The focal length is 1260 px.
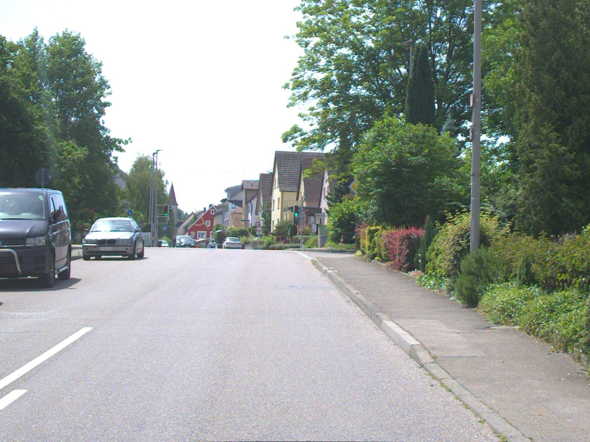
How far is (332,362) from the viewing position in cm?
1266

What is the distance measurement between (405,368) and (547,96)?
3449cm

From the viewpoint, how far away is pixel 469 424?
350 inches

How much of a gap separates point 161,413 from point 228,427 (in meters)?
0.81

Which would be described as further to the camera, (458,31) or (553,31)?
(458,31)

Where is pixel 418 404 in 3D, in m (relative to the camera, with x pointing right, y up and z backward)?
(0.96, -1.42, -9.83)

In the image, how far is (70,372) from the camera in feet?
37.2

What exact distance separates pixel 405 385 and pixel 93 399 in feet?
9.07

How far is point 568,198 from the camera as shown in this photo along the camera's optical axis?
4234 centimetres

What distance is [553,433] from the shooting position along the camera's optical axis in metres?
8.40

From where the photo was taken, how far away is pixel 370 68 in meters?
64.0

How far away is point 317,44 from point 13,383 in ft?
187

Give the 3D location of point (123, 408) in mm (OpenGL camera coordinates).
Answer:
(-1270, -1383, -9373)

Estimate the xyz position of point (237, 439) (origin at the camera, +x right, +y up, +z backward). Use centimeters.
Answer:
(-37, -140, -814)

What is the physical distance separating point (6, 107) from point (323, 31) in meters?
19.7

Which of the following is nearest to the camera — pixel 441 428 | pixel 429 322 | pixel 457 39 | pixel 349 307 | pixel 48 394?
pixel 441 428

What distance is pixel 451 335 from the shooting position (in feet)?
47.3

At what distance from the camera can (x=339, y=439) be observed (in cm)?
820

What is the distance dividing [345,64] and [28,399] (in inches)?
2307

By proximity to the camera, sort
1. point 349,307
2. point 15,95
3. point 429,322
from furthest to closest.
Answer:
point 15,95 → point 349,307 → point 429,322

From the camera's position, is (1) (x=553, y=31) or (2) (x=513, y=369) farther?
(1) (x=553, y=31)

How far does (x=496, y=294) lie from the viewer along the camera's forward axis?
58.2 feet

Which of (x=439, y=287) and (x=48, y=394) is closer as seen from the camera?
(x=48, y=394)
